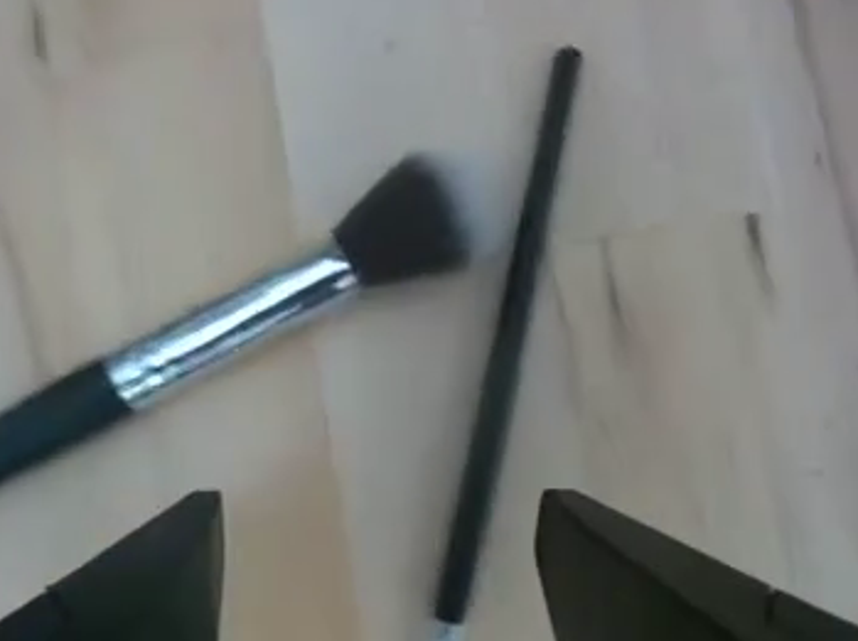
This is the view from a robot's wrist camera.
Going by the hand-eye camera, the hand must shift toward the thin dark brush at (500, 359) up.
The distance between the camera and the silver ferrule at (146, 369) comes out to 144 millimeters.
In the gripper's frame, the silver ferrule at (146, 369) sits relative to its pointing line, up or down, at 10 millimeters up.
The estimated depth of the thin dark brush at (500, 359) from the camera is 140 millimeters.
With the gripper as reference, the silver ferrule at (146, 369) sits to the left.
Compared with the fingertips, the thin dark brush at (500, 359) sits off to the side by 21 millimeters right.
